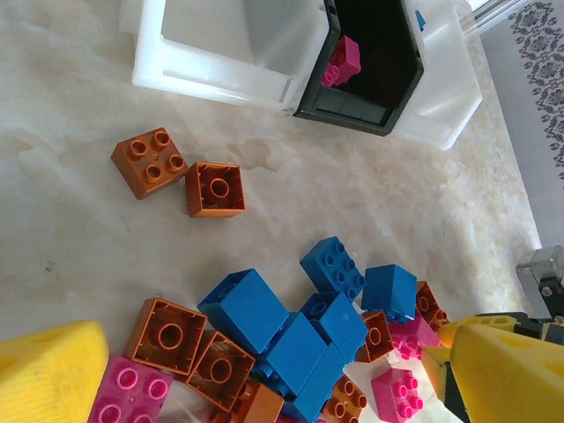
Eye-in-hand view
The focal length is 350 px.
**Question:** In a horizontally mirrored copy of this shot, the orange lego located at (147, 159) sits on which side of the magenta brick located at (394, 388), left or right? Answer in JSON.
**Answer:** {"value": "right"}

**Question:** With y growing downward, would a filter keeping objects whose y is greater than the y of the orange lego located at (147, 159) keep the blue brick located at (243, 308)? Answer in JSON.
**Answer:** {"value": "yes"}

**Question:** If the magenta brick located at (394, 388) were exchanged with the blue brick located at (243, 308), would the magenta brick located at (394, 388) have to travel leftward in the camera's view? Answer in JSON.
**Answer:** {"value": "yes"}

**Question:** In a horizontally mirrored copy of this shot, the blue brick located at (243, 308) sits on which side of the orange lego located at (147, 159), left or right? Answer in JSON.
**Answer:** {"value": "left"}

